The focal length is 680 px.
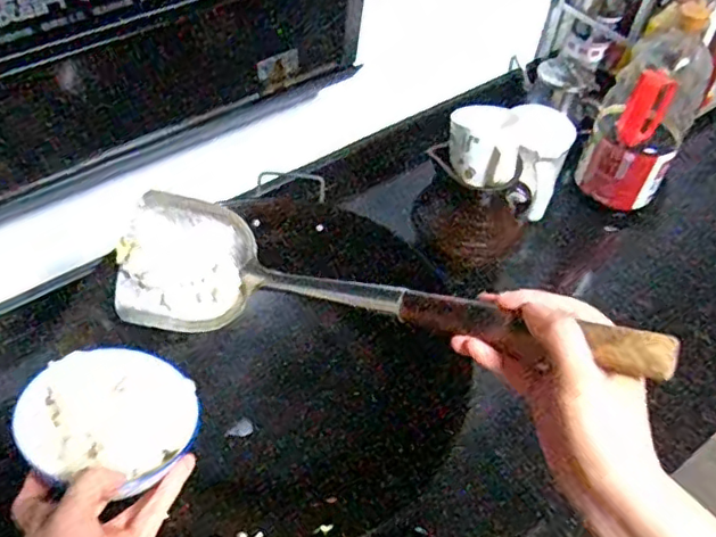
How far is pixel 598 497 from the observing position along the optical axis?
38.5 centimetres

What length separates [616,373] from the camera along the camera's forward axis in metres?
0.393

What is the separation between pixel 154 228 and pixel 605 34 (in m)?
0.807

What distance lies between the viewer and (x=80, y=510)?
0.399 m

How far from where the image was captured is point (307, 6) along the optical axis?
0.677 m

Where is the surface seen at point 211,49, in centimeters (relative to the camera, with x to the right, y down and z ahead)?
(-15.4, -23.0, 70.9)

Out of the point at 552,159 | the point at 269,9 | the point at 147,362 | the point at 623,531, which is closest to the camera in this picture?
the point at 623,531

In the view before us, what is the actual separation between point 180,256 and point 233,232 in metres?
0.045

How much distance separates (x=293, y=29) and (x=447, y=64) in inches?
24.40

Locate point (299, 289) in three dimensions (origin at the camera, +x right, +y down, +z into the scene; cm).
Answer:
(-4.3, 1.6, 50.0)

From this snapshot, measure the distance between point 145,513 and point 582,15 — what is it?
0.943m

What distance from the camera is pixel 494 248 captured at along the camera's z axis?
0.925 metres

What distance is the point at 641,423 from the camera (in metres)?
0.390

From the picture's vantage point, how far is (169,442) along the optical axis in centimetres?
48.1

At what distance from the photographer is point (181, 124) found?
2.510 ft

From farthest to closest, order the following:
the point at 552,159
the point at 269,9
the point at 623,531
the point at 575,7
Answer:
the point at 575,7 > the point at 552,159 > the point at 269,9 > the point at 623,531

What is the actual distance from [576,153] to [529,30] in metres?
0.272

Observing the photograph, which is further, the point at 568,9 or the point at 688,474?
the point at 688,474

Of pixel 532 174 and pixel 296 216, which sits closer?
pixel 296 216

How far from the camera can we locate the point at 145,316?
51.8 centimetres

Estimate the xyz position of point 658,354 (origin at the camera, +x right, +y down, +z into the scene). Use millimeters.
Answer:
(165, 47, 377)

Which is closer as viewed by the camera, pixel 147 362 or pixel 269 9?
pixel 147 362

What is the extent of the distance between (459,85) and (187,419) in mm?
927
